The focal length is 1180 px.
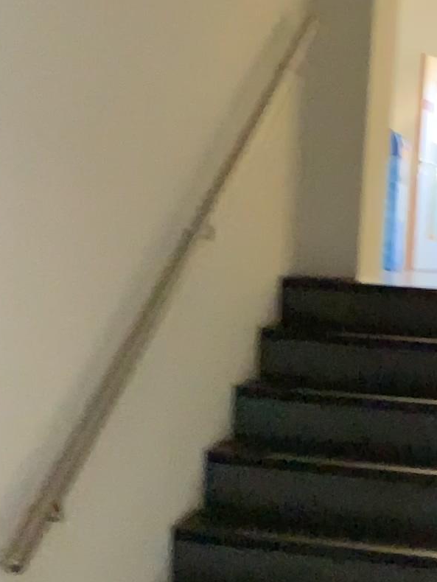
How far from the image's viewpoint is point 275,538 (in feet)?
10.5

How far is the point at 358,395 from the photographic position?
12.1 ft

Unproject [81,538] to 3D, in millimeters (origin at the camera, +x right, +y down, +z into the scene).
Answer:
(-294, 532, 2527)

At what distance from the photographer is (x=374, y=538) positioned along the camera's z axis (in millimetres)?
3147

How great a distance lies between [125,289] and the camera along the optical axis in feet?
8.79

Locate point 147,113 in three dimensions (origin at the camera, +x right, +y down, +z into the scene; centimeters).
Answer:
(-16, -41, 279)

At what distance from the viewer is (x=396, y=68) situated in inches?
189

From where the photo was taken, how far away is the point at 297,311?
158 inches

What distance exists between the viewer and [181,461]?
320 cm

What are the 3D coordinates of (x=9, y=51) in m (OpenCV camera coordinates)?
(-0.36, -0.41, 2.11)

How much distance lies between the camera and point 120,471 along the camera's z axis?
2723 millimetres

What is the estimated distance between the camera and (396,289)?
4196 millimetres
